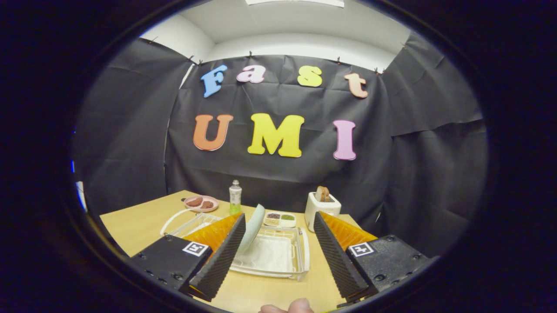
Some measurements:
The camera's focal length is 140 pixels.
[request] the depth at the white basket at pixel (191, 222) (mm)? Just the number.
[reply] 384
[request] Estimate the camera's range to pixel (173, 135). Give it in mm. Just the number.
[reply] 839
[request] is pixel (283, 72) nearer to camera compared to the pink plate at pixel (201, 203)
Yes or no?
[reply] no
